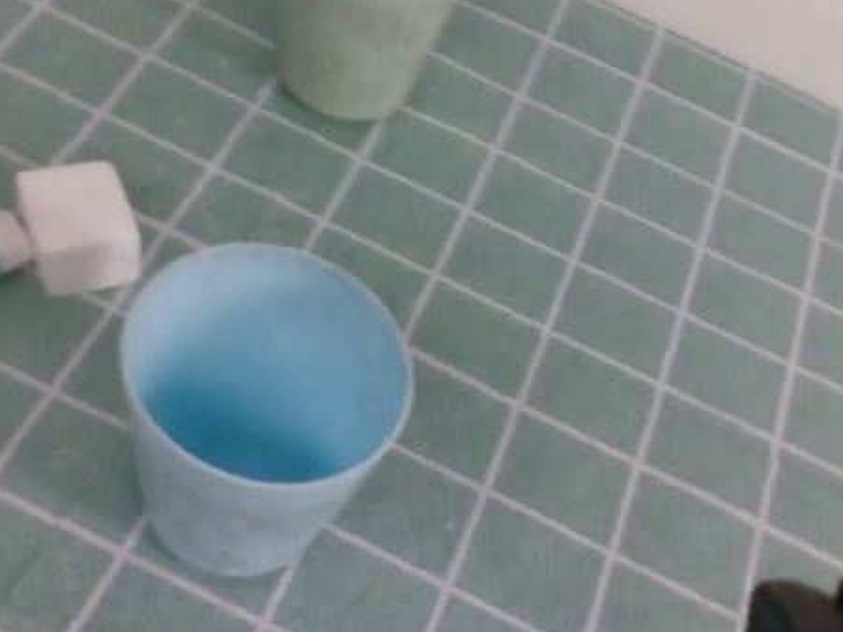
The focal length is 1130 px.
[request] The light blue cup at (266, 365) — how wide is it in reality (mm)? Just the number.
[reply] 76
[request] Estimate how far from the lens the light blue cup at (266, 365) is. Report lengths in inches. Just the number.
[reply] 14.0
